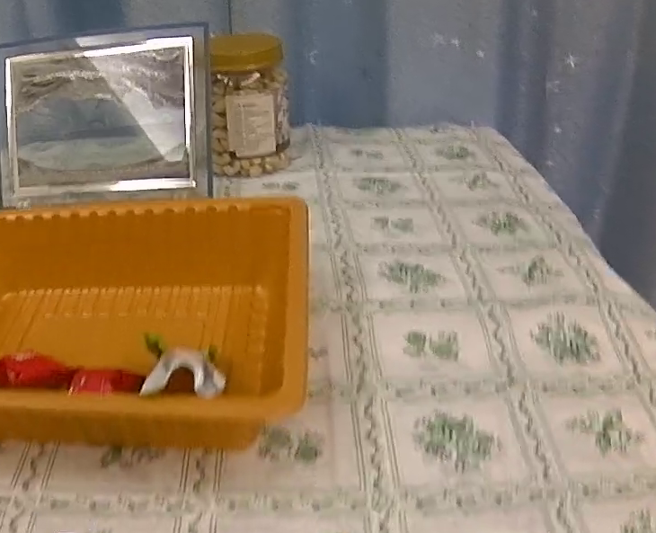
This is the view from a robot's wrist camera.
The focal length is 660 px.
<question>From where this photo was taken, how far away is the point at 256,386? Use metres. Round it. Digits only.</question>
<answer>0.41</answer>
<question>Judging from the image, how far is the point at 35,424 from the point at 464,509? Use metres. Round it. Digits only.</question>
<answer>0.24</answer>
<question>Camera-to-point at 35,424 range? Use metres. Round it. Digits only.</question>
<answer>0.35</answer>
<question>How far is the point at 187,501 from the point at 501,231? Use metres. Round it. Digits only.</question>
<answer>0.38</answer>
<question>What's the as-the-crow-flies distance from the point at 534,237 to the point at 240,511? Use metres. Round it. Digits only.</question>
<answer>0.38</answer>
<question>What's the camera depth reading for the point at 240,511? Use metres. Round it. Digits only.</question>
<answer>0.33</answer>
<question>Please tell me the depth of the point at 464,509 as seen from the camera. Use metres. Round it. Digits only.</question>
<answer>0.34</answer>
